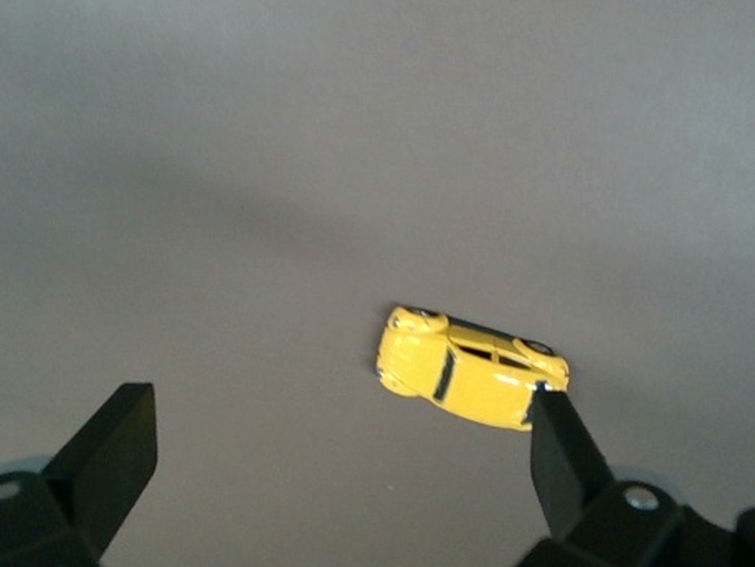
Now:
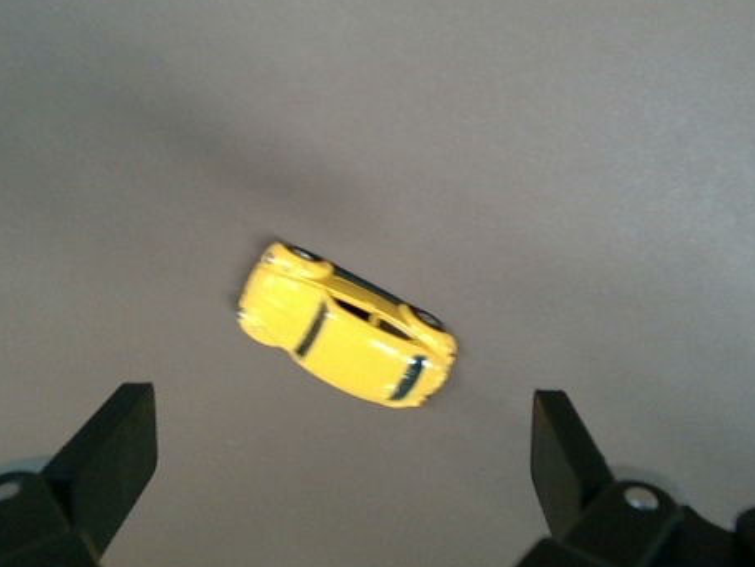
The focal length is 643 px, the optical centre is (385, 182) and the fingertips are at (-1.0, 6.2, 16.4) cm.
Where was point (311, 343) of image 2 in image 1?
[446, 387]
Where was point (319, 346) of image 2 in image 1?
[453, 388]
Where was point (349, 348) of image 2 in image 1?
[479, 386]
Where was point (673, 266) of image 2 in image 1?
[747, 260]
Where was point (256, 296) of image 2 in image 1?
[391, 356]
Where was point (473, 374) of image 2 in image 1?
[589, 389]
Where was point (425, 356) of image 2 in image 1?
[545, 380]
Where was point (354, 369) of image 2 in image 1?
[487, 403]
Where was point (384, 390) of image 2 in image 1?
[515, 417]
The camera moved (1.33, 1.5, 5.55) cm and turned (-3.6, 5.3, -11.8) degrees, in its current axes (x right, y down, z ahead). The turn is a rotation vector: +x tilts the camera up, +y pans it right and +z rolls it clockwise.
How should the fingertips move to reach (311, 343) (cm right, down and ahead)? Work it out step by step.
Match in image 1: (446, 387)
Lens distortion: small
Corrected for the turn = (446, 387) rotated by (3.6, -5.3, 11.8) degrees = (348, 345)
Parallax in x = 348 - 311 = 37 px
Pixels from centre = 348 - 385 = -37 px
Depth = (focal length * move right - pixels from centre * move ahead) / parallax = (643 * 1.33 - (-37) * 5.55) / 37 = (855.19 - (-205.35)) / 37 = 1060.54 / 37 = 28.7 cm
Right of the camera = (x - centre x) * depth / focal length = (311 - 385) * 28.7 / 643 = -3.3 cm
Down from the camera = (y - centre y) * depth / focal length = (343 - 182) * 28.7 / 643 = 7.2 cm
From the fingertips = (right, down, depth) - fingertips = (-3.3, 7.2, 28.7) - (-1.0, 6.2, 16.4) = (-2.3, 1.0, 12.3) cm
Would closing now pinch that exact spot? no
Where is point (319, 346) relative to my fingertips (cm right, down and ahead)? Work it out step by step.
Match in image 1: (453, 388)
Lens distortion: small
Corrected for the turn = (453, 388) rotated by (3.6, -5.3, 11.8) degrees = (354, 347)
Parallax in x = 354 - 319 = 35 px
Pixels from centre = 354 - 385 = -31 px
Depth = (focal length * move right - pixels from centre * move ahead) / parallax = (643 * 1.33 - (-31) * 5.55) / 35 = (855.19 - (-172.05)) / 35 = 1027.24 / 35 = 29.3 cm
Right of the camera = (x - centre x) * depth / focal length = (319 - 385) * 29.3 / 643 = -3.0 cm
Down from the camera = (y - centre y) * depth / focal length = (346 - 182) * 29.3 / 643 = 7.5 cm
From the fingertips = (right, down, depth) - fingertips = (-3.0, 7.5, 29.3) - (-1.0, 6.2, 16.4) = (-2.0, 1.3, 12.9) cm
Would closing now pinch that exact spot? no
